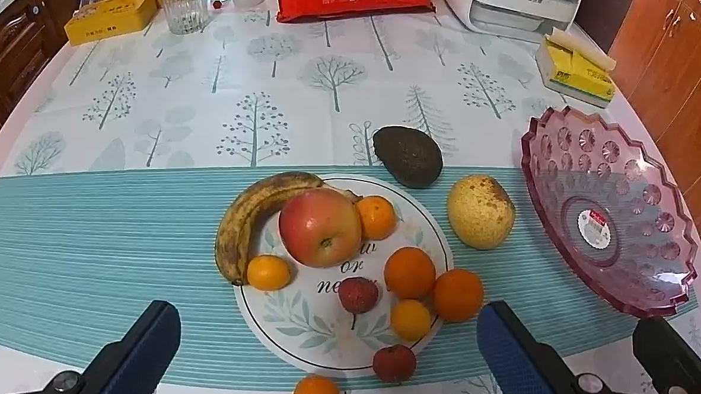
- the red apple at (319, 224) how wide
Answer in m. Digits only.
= 0.065
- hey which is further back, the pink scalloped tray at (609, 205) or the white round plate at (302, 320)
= pink scalloped tray
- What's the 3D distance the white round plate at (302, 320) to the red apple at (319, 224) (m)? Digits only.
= 0.084
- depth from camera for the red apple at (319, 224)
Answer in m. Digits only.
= 0.292
